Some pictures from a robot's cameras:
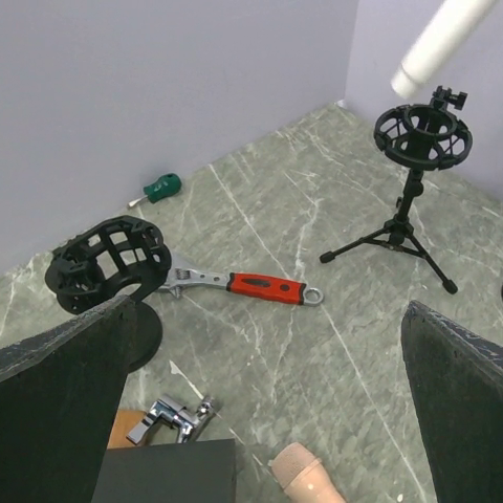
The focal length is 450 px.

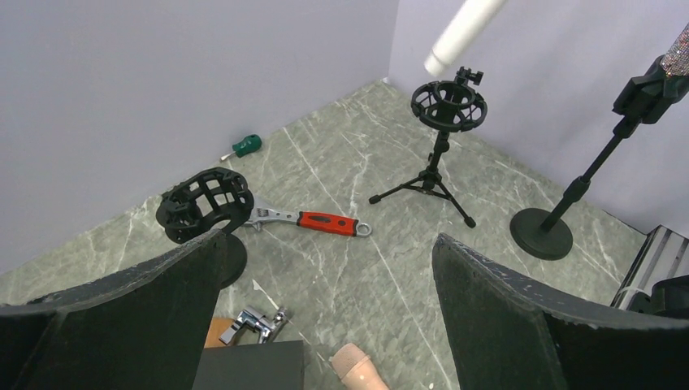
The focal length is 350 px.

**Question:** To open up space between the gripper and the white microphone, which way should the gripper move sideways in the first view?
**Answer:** left

